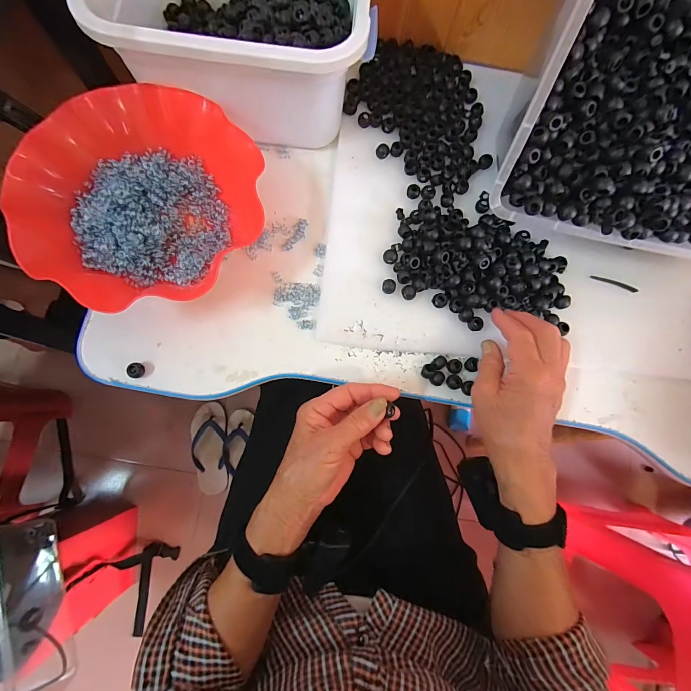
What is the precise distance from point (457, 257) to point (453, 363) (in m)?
0.110

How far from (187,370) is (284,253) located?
162 mm

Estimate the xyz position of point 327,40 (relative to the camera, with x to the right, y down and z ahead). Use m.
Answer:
(-0.017, -0.282, 0.324)

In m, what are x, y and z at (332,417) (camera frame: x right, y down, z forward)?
(-0.012, 0.066, 0.310)

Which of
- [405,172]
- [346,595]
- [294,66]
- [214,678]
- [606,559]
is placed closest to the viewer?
[214,678]

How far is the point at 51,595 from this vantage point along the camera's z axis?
0.564 meters

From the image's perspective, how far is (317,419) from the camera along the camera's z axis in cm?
30.1

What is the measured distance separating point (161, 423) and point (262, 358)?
0.770 metres

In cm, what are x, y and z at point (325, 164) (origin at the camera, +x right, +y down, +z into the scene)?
(-2.4, -21.4, 41.1)

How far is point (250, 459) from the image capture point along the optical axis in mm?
472

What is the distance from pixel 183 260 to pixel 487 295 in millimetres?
320

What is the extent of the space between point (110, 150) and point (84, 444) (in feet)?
3.127

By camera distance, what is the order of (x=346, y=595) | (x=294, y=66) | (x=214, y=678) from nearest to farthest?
(x=214, y=678), (x=294, y=66), (x=346, y=595)

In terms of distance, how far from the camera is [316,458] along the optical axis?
27.8 centimetres

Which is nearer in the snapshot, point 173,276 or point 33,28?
point 173,276

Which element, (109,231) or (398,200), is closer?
(109,231)

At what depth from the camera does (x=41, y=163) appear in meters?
0.331

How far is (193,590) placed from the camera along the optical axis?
31.3 cm

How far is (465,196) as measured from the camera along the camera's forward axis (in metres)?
0.398

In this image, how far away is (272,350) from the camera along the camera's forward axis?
35.5 cm

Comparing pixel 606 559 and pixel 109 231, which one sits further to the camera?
pixel 606 559

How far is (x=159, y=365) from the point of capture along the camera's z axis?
348 mm

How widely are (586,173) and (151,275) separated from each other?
0.434 m
